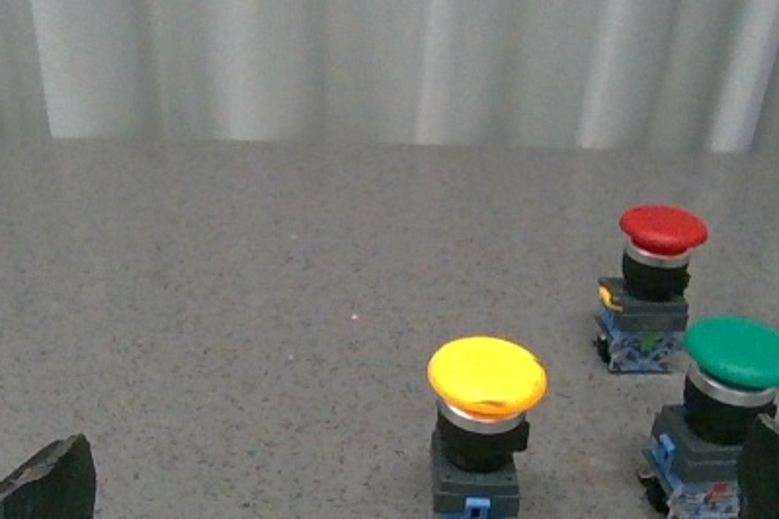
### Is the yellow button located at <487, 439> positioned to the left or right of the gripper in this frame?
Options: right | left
right

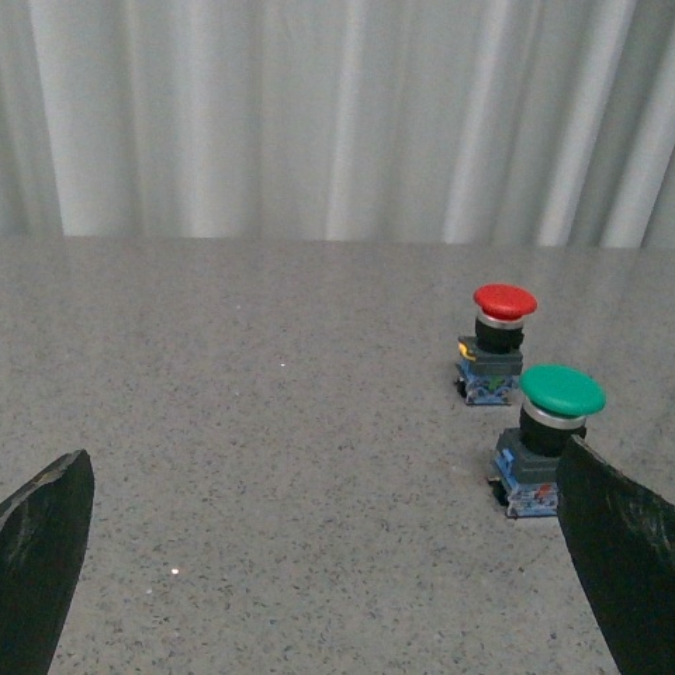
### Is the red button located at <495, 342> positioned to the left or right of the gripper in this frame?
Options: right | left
right

